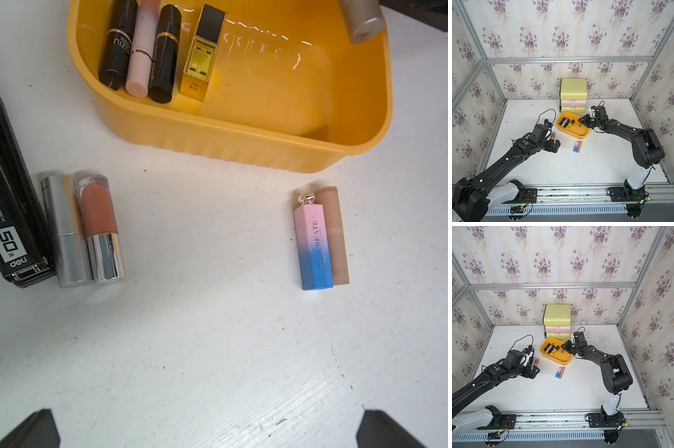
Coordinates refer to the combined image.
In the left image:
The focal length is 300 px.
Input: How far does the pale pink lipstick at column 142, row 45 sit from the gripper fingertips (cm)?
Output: 26.9 cm in a straight line.
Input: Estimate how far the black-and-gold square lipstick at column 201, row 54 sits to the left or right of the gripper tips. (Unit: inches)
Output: Should be 0.5 in left.
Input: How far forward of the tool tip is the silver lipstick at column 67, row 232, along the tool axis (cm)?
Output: Around 13.4 cm forward.
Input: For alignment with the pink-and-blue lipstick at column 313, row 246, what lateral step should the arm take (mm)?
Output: About 82 mm right.
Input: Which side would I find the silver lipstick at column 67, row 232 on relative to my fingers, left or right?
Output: Hmm, left.
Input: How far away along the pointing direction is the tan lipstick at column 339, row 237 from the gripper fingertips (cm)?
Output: It's 18.1 cm.
